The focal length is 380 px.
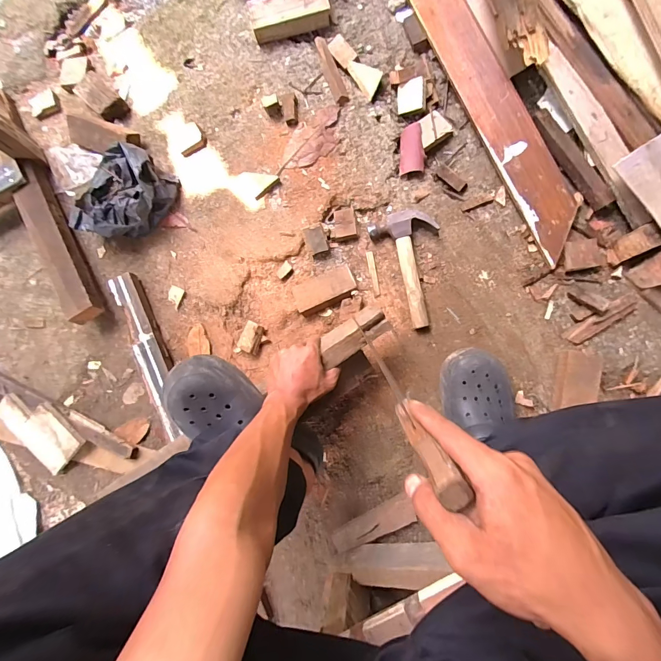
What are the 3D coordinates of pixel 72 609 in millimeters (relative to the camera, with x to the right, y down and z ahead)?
(-156, 169, 228)

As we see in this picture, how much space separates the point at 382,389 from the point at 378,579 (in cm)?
30.3

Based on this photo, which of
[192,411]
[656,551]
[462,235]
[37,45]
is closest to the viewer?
[656,551]

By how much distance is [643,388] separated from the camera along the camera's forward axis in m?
0.655

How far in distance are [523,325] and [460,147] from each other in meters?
0.361

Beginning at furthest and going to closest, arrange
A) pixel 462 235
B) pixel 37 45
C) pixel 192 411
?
1. pixel 37 45
2. pixel 462 235
3. pixel 192 411

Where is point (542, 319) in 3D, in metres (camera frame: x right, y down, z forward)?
(0.380, -0.020, 0.675)

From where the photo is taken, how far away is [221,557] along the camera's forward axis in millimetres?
261

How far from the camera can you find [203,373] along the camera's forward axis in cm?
49.6

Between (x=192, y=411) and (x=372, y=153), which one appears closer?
(x=192, y=411)

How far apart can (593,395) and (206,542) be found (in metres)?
0.631

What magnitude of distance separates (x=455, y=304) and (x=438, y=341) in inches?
2.95

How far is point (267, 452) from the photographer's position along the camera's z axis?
37.6cm

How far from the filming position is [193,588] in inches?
9.50

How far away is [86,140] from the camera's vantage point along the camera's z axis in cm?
78.3

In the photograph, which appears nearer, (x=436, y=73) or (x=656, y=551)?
(x=656, y=551)

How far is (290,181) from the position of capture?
0.747m

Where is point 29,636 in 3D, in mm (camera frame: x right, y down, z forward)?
(-164, 167, 206)

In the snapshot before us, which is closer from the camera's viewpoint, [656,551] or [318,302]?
[656,551]

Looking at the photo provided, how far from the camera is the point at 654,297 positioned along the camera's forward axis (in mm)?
649

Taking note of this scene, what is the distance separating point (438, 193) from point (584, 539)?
0.631 meters

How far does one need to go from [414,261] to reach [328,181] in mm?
237

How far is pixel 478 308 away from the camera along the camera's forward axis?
0.692 metres
